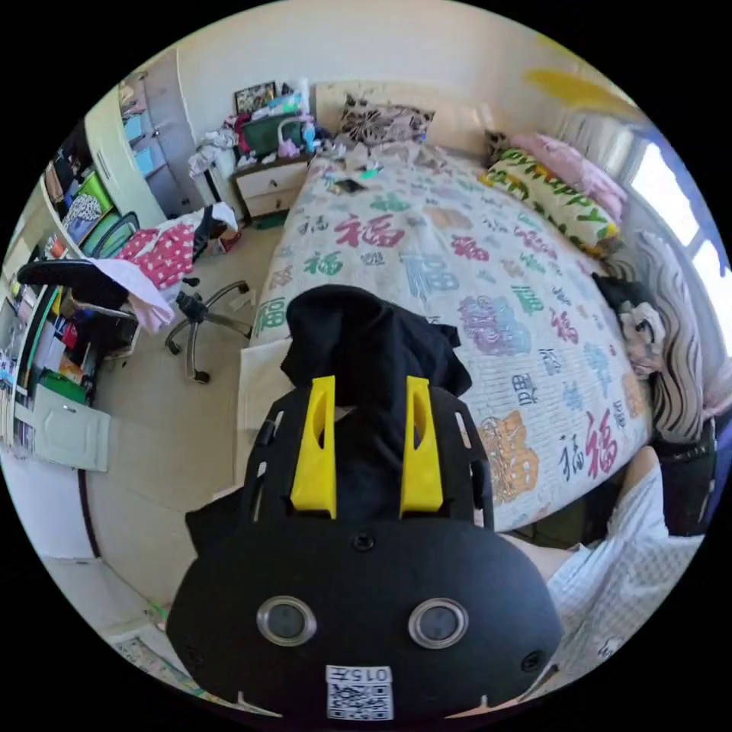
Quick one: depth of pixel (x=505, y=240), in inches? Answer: Depth: 26.3 in.
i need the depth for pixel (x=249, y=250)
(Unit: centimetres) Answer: It's 132.8 cm away.
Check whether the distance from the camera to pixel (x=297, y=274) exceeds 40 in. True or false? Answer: false
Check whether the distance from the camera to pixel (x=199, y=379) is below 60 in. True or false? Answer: true
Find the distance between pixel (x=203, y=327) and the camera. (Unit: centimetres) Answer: 111.1 cm from the camera.
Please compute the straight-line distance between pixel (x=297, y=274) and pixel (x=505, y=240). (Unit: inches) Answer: Approximately 32.0 in.
